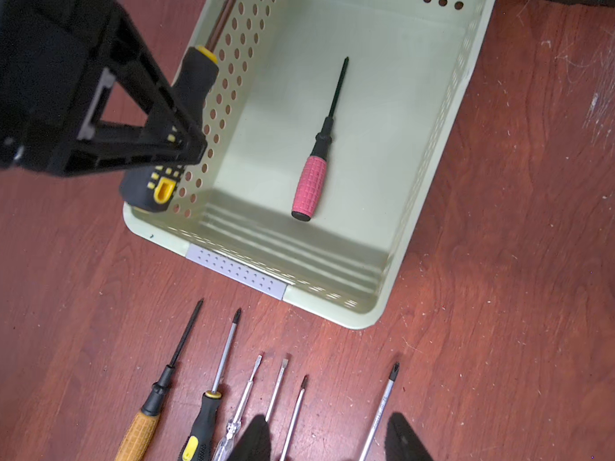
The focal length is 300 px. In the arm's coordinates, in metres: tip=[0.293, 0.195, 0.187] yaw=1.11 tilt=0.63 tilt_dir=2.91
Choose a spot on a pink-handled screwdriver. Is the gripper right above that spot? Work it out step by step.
Pink-handled screwdriver: at (309, 187)
Where the gripper would land: (359, 350)
Error right in the picture ~ -0.043 m
Error up in the picture ~ 0.137 m
Picture right, in the arm's axes = (cos(yaw), sin(yaw)) = (cos(1.11), sin(1.11)) = (0.445, 0.896)
Picture up, in the arm's axes = (-sin(yaw), cos(yaw)) = (-0.896, 0.445)
Move = error right * picture right + error up * picture up = -0.043 * (0.445, 0.896) + 0.137 * (-0.896, 0.445) = (-0.142, 0.022) m
Target = tip + move = (0.293, 0.195) + (-0.142, 0.022) = (0.151, 0.217) m
Length of the move = sqrt((-0.142)**2 + 0.022**2) = 0.144 m
Lined up (within 0.02 m)? 0.144 >= 0.02, so no
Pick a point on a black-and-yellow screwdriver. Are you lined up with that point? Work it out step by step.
Black-and-yellow screwdriver: at (194, 78)
Where the gripper would land: (359, 350)
Error right in the picture ~ -0.084 m
Error up in the picture ~ 0.158 m
Picture right, in the arm's axes = (cos(yaw), sin(yaw)) = (cos(1.11), sin(1.11)) = (0.445, 0.896)
Picture up, in the arm's axes = (-sin(yaw), cos(yaw)) = (-0.896, 0.445)
Move = error right * picture right + error up * picture up = -0.084 * (0.445, 0.896) + 0.158 * (-0.896, 0.445) = (-0.179, -0.005) m
Target = tip + move = (0.293, 0.195) + (-0.179, -0.005) = (0.114, 0.190) m
Length of the move = sqrt((-0.179)**2 + (-0.005)**2) = 0.179 m
Lined up (within 0.02 m)? 0.179 >= 0.02, so no
